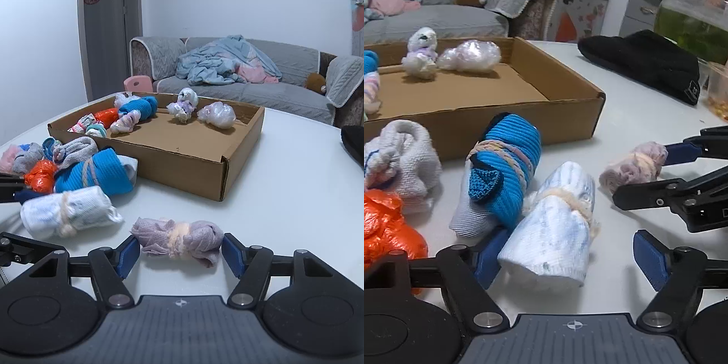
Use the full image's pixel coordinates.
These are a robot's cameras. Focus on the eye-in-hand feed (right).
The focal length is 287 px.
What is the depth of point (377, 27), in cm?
88.5
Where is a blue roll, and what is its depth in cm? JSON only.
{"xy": [502, 170], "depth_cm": 14.4}
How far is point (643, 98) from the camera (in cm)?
43.4
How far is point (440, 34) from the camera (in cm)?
101.7
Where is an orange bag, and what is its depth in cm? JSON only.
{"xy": [373, 231], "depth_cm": 10.5}
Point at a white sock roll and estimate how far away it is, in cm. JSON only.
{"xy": [550, 236], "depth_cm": 13.0}
